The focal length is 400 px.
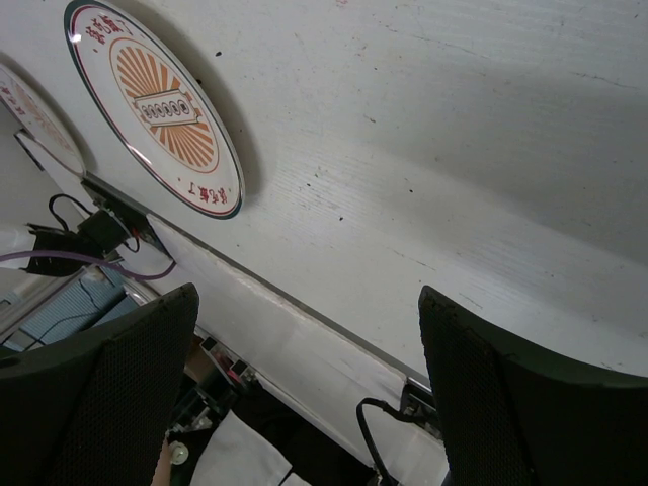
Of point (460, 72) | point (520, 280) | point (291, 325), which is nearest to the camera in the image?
point (460, 72)

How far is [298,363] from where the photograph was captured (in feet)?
2.008

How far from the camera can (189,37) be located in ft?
0.769

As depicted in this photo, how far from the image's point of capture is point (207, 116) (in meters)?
0.272

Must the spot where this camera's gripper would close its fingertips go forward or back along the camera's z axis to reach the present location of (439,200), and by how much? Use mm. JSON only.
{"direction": "forward", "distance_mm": 52}

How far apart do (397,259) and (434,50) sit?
0.455ft

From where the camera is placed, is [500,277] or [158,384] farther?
[500,277]

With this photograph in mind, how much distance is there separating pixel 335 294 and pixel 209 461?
0.792 meters

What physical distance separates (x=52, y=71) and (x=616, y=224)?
509 mm

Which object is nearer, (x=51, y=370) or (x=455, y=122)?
(x=51, y=370)

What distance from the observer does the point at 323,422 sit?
2.712 feet

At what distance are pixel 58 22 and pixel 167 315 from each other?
34.0cm

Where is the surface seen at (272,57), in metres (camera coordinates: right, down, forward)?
(-0.027, -0.099, 0.204)

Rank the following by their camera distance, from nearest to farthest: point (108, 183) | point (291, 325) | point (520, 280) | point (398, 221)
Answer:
1. point (520, 280)
2. point (398, 221)
3. point (291, 325)
4. point (108, 183)

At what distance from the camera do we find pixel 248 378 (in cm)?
96.3

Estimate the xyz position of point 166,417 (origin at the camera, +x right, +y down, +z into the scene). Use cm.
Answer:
(-4.8, 5.1, 12.0)

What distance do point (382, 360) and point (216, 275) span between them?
26.2cm

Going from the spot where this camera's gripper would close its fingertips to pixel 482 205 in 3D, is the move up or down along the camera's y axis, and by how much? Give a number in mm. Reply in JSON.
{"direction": "up", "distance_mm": 37}

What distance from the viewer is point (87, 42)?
11.49 inches

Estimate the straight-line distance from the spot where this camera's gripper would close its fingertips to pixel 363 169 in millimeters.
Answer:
98

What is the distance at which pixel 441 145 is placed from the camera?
0.583 ft

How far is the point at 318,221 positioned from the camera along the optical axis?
0.288m

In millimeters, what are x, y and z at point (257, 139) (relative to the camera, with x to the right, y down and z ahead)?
(-44, -73, 264)

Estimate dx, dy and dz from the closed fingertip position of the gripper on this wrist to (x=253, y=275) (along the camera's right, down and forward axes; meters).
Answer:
(-0.076, 0.015, 0.313)

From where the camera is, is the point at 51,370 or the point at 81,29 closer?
the point at 51,370

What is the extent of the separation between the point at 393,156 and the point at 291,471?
895 millimetres

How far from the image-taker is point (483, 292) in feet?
0.751
